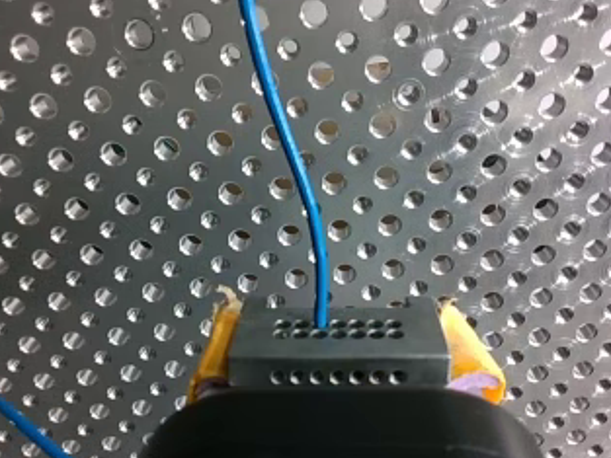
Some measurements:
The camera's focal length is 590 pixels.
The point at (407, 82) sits 0.208 m from the camera.
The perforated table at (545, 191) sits 0.224 m from the camera.
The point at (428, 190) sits 0.225 m from the camera.
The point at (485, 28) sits 0.200 m from the camera.
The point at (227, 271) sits 0.243 m from the camera.
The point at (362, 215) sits 0.230 m from the camera.
